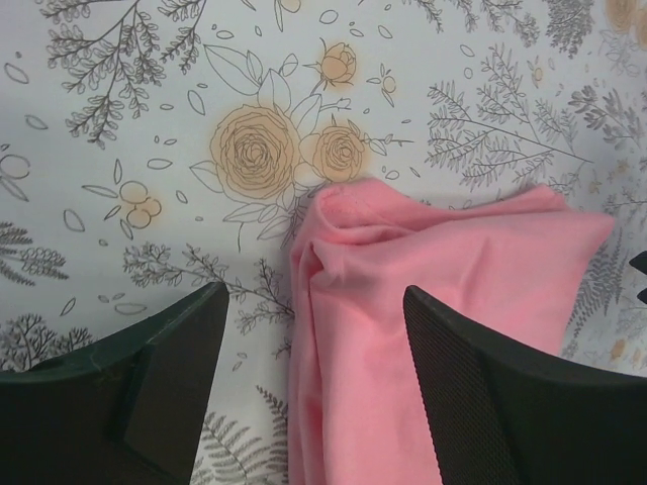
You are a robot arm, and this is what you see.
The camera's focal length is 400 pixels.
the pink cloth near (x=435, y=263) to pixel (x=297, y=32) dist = 11.8 centimeters.
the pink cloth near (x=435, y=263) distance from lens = 18.5 centimeters.
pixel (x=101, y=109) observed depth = 13.8 centimeters.
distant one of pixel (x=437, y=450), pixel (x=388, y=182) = Pixel (x=388, y=182).
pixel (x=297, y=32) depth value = 16.6 centimeters.
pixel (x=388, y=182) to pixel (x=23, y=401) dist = 17.9 centimeters.
